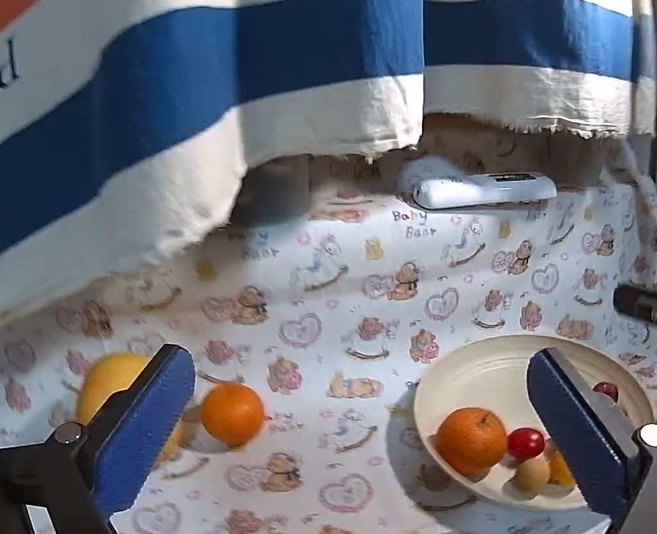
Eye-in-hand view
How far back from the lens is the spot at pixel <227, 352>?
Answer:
32.2 centimetres.
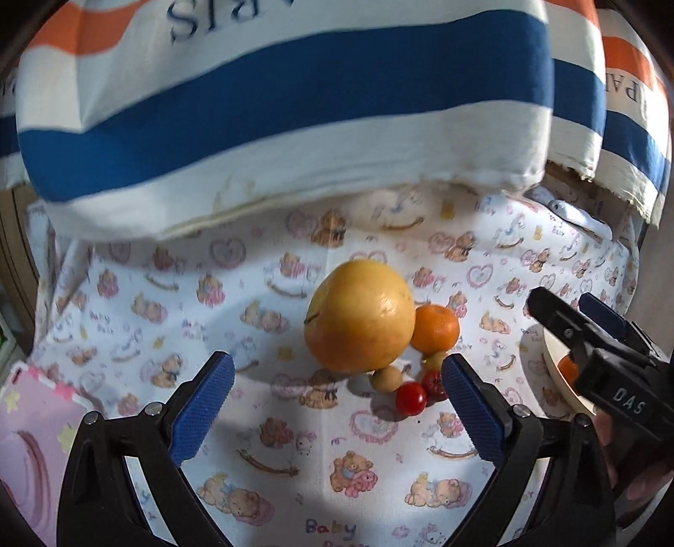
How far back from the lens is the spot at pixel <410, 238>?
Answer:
23.0 centimetres.
